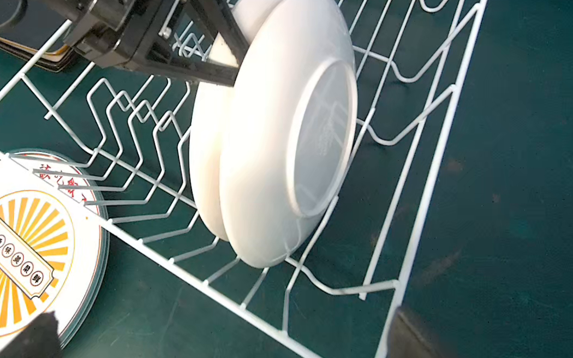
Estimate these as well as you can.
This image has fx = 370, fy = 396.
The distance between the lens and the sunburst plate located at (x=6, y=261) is 32.4 cm.
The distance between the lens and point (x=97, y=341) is 32.0 cm.
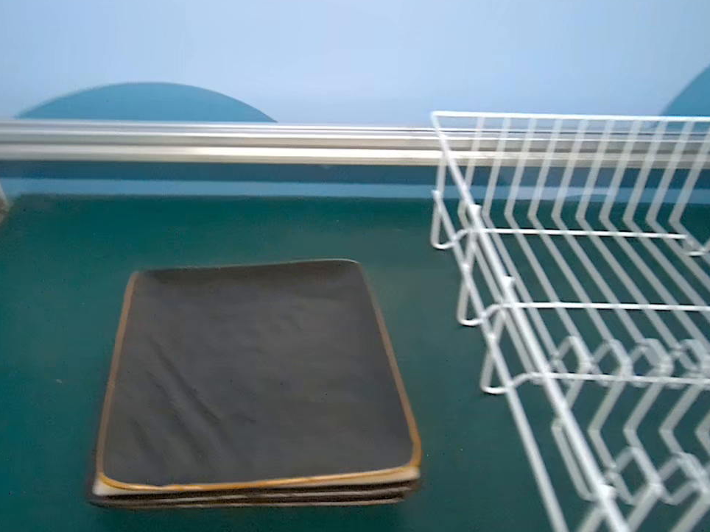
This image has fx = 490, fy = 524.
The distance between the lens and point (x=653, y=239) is 58.6 cm.
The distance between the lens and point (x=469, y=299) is 47.3 cm.
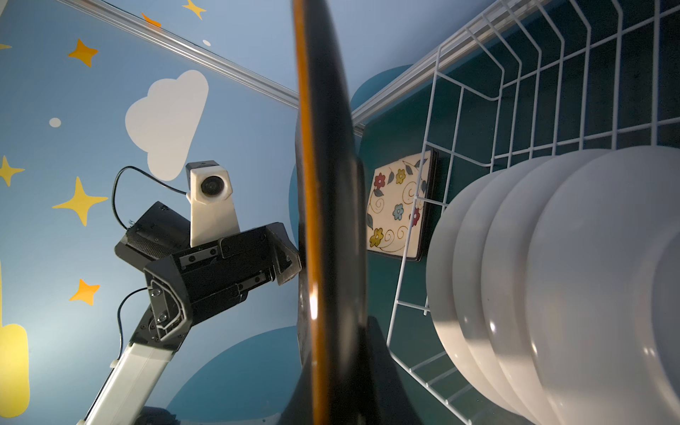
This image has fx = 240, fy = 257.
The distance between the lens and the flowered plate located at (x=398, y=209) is 53.8 cm.
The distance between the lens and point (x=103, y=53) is 61.9 cm.
